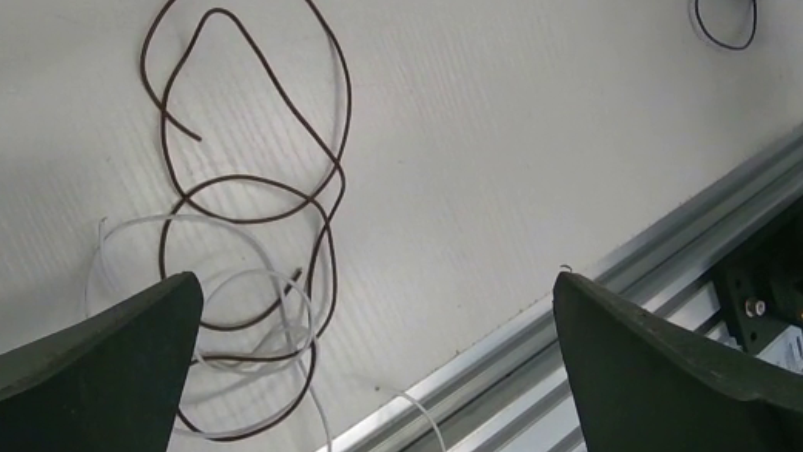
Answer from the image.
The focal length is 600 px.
- lateral offset of the aluminium rail at column 530, row 375 from the gripper fingers? Reply in plain English.
- For the aluminium rail at column 530, row 375: 9.8cm right.
- Forward gap along the tool axis between gripper tips and the aluminium rail at column 530, row 375? Reply in plain English.
- Still 6.5cm.
